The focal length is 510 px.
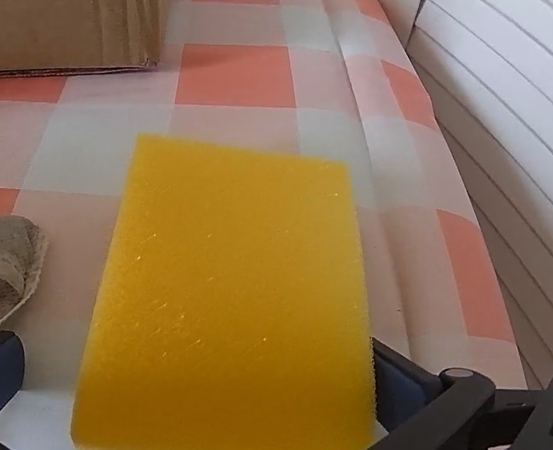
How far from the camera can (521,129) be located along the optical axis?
303 mm

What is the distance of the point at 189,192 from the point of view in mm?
134

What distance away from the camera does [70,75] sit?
23.6 cm

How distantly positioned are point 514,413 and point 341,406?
1.48 inches

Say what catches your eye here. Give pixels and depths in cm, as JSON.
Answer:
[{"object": "yellow sponge", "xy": [228, 293], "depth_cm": 11.7}]

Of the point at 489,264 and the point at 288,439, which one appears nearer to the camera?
the point at 288,439

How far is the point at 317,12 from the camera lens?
0.310m

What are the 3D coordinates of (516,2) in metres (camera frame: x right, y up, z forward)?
(0.151, 0.132, 0.274)

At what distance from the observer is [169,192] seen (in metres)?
0.133

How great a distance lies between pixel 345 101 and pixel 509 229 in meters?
0.164

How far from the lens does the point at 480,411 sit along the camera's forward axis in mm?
80

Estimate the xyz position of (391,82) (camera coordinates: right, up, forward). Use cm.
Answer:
(6.2, 7.4, 26.5)

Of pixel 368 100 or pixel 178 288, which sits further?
pixel 368 100

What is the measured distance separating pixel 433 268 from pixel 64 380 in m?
0.132

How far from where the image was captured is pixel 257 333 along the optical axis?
112 mm

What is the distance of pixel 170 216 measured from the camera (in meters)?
0.129

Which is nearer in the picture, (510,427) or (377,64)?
(510,427)

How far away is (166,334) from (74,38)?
0.168 metres
